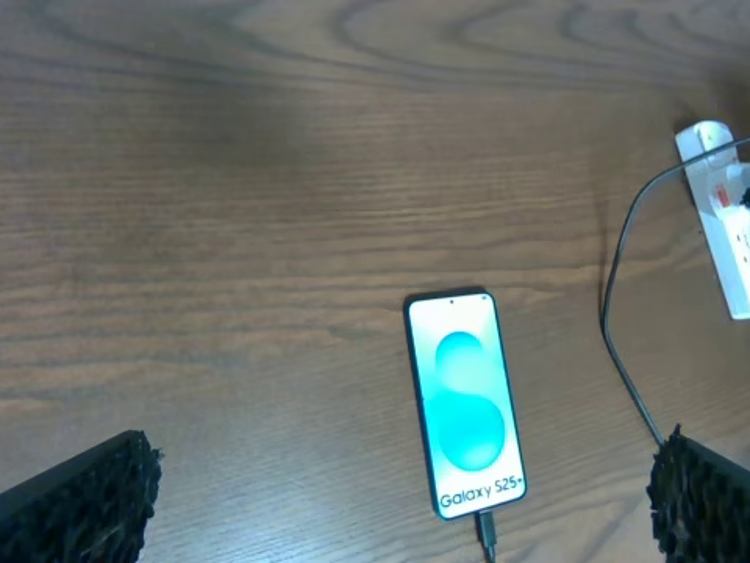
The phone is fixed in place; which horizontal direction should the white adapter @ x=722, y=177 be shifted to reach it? Left
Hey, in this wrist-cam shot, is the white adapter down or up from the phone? Up
